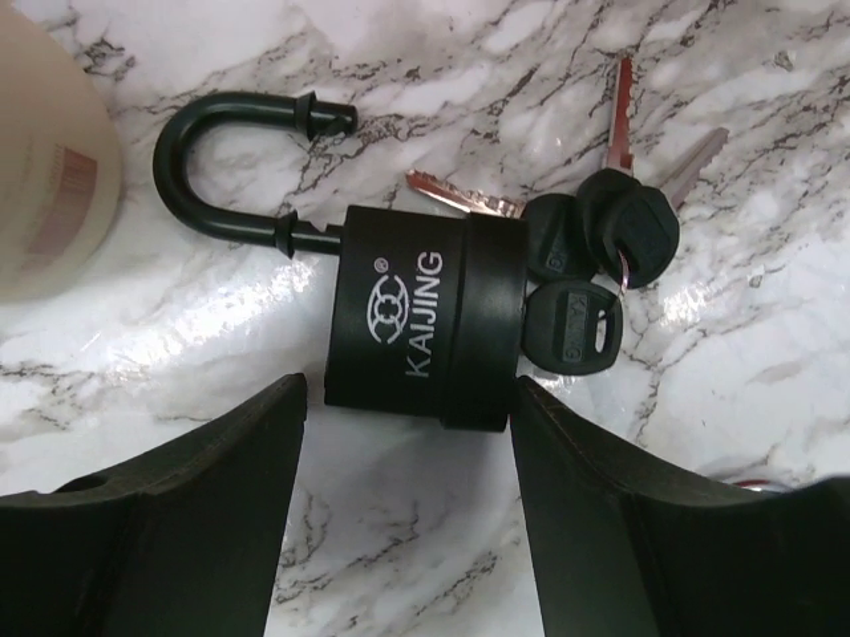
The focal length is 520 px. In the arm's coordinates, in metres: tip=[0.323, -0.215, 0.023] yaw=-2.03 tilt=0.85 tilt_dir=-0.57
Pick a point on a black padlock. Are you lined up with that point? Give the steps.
Black padlock: pixel (426, 328)
Spot straight below the gripper: (406, 390)
Error right in the picture: about 0.004 m
Error up in the picture: about 0.019 m
Picture right, in the arm's axes = (cos(yaw), sin(yaw)) = (cos(-2.03), sin(-2.03)) = (-0.443, -0.896)
Picture up, in the arm's axes = (-sin(yaw), cos(yaw)) = (0.896, -0.443)
Move = error right * picture right + error up * picture up = 0.004 * (-0.443, -0.896) + 0.019 * (0.896, -0.443) = (0.015, -0.012) m
Target = tip + move = (0.323, -0.215) + (0.015, -0.012) = (0.338, -0.227) m
Distance to move = sqrt(0.015^2 + (-0.012)^2) = 0.019 m
Lined up (within 0.02 m)? 0.019 < 0.02, so yes
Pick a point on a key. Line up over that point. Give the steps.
Key: pixel (565, 311)
Spot straight below the gripper: (406, 390)
Error right in the picture: about 0.043 m
Error up in the picture: about 0.024 m
Picture right, in the arm's axes = (cos(yaw), sin(yaw)) = (cos(-2.03), sin(-2.03)) = (-0.443, -0.896)
Picture up, in the arm's axes = (-sin(yaw), cos(yaw)) = (0.896, -0.443)
Move = error right * picture right + error up * picture up = 0.043 * (-0.443, -0.896) + 0.024 * (0.896, -0.443) = (0.002, -0.049) m
Target = tip + move = (0.323, -0.215) + (0.002, -0.049) = (0.325, -0.264) m
Distance to move = sqrt(0.002^2 + (-0.049)^2) = 0.049 m
Lined up before the move (within 0.02 m)? 0.049 >= 0.02, so no
